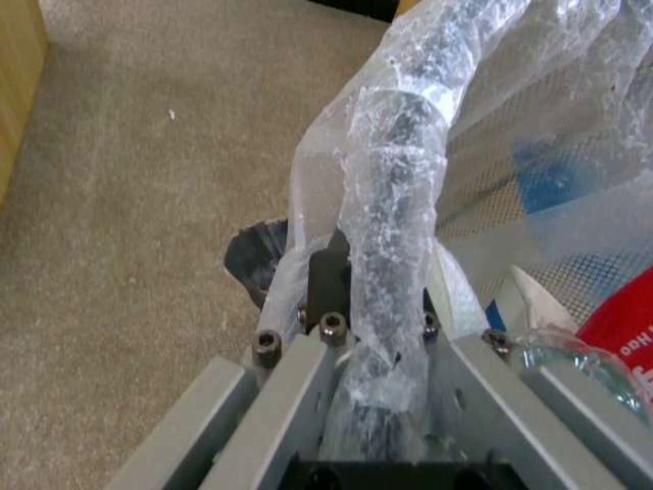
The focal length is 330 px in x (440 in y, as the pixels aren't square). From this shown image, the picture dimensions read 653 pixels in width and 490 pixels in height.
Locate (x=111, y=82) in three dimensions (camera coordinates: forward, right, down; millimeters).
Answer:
(560, -365, -210)

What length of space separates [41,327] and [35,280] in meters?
0.049

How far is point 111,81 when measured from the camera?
56.2 centimetres

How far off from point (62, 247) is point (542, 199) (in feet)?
1.663

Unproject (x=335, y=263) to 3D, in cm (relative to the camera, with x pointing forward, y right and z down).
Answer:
(12.2, 0.3, 0.4)

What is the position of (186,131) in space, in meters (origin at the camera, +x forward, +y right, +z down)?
(0.562, -0.237, -0.148)

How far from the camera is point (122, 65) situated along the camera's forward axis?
1.918 ft

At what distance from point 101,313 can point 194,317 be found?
0.342 ft

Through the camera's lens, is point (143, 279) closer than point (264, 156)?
Yes

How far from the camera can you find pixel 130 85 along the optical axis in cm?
57.0

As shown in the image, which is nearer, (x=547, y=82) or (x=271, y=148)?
(x=547, y=82)

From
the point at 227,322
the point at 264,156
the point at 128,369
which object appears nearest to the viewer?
the point at 128,369

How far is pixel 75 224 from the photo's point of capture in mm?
430

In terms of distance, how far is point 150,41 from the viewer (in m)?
0.641

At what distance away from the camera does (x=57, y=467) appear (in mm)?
317

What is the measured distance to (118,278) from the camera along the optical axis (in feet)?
1.367

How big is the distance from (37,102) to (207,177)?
258mm

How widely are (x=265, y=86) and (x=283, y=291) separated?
23.94 inches

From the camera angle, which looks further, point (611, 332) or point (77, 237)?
point (77, 237)

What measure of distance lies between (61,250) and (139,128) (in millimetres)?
195

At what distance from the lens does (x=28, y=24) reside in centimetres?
43.7

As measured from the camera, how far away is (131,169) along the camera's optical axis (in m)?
0.494

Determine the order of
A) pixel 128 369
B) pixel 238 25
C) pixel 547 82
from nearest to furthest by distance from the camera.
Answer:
1. pixel 547 82
2. pixel 128 369
3. pixel 238 25
